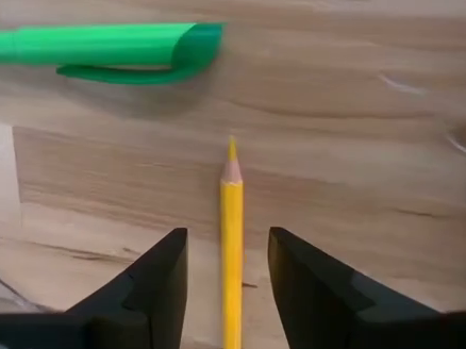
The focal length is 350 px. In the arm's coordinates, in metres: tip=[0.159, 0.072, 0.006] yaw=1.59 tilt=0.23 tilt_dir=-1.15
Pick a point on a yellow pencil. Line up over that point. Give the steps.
Yellow pencil: pixel (231, 258)
Where the gripper would land: (239, 211)
Gap right in the image ≈ -0.002 m
Gap up in the image ≈ -0.021 m
Image right, in the arm's axes = (cos(yaw), sin(yaw)) = (cos(1.59), sin(1.59)) = (-0.019, 1.000)
Image up, in the arm's axes = (-sin(yaw), cos(yaw)) = (-1.000, -0.019)
Move = gap right * image right + gap up * image up = -0.002 * (-0.019, 1.000) + (-0.021) * (-1.000, -0.019) = (0.021, -0.002) m
Target = tip + move = (0.159, 0.072) + (0.021, -0.002) = (0.180, 0.070) m
Length of the move = sqrt(0.021^2 + (-0.002)^2) = 0.021 m
Lined up already (within 0.02 m)? 0.021 >= 0.02, so no
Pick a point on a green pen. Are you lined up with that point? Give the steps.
Green pen: pixel (46, 46)
Where the gripper would land: (239, 211)
Gap right in the image ≈ -0.063 m
Gap up in the image ≈ 0.056 m
Image right, in the arm's axes = (cos(yaw), sin(yaw)) = (cos(1.59), sin(1.59)) = (-0.019, 1.000)
Image up, in the arm's axes = (-sin(yaw), cos(yaw)) = (-1.000, -0.019)
Move = gap right * image right + gap up * image up = -0.063 * (-0.019, 1.000) + 0.056 * (-1.000, -0.019) = (-0.055, -0.064) m
Target = tip + move = (0.159, 0.072) + (-0.055, -0.064) = (0.104, 0.008) m
Length of the move = sqrt((-0.055)^2 + (-0.064)^2) = 0.084 m
Lined up (within 0.02 m)? 0.084 >= 0.02, so no
